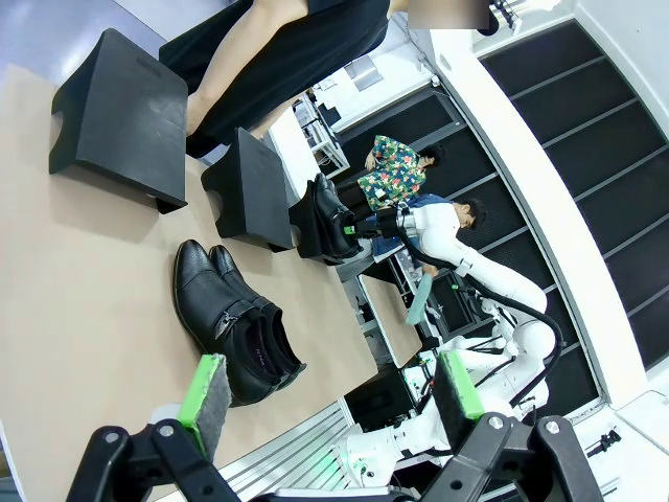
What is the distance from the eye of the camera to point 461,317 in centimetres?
493.6

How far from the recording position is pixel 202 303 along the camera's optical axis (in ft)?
1.701

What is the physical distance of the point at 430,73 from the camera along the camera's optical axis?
5.194m

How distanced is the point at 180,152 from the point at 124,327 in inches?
11.84

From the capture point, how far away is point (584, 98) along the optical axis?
4216 millimetres

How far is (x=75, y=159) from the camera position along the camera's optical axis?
14.52 inches

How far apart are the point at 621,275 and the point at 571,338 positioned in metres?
1.063

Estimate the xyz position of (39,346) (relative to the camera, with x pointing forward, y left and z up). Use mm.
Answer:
(289, 294, -90)

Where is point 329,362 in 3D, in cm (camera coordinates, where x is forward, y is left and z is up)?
(94.6, 1.1, -27.0)

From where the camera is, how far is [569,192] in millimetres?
4225

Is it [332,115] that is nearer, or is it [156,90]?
[156,90]

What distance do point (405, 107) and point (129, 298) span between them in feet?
18.961

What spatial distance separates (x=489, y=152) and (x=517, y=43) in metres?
1.900

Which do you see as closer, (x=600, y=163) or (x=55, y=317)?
(x=55, y=317)

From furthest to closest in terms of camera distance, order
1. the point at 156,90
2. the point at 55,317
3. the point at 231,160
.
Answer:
1. the point at 231,160
2. the point at 156,90
3. the point at 55,317

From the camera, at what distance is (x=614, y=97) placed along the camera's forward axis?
4040 millimetres

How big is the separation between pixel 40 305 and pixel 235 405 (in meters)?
0.311

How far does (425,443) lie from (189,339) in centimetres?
80.6

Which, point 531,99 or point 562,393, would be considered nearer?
point 562,393

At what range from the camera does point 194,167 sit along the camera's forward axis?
0.766 metres

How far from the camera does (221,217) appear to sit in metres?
0.751

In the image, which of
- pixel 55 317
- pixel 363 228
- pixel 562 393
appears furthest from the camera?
pixel 562 393

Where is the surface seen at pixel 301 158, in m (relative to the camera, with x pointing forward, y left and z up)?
(1.777, 0.156, 0.472)
